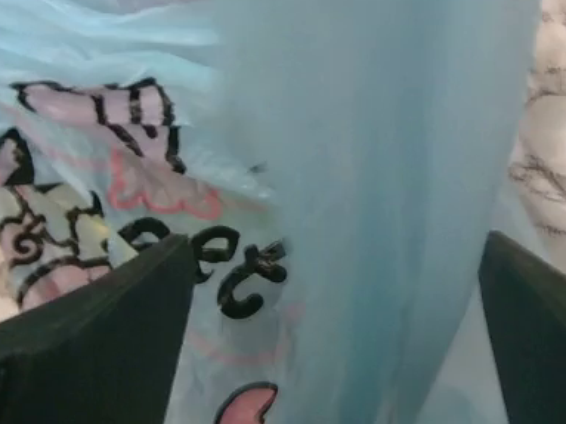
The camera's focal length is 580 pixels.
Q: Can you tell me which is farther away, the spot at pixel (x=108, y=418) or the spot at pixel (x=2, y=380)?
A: The spot at pixel (x=108, y=418)
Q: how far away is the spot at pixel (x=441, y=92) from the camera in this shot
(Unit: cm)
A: About 22 cm
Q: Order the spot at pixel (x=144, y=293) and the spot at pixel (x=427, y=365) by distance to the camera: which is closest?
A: The spot at pixel (x=144, y=293)
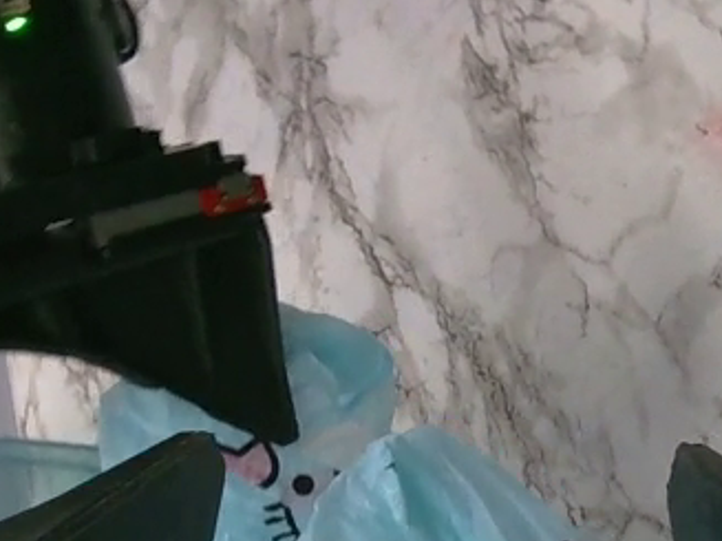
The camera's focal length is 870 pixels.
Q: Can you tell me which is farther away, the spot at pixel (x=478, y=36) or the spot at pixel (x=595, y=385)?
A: The spot at pixel (x=478, y=36)
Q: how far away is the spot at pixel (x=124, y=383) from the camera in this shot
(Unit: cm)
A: About 26 cm
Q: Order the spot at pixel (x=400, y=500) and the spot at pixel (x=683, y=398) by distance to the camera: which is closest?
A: The spot at pixel (x=400, y=500)
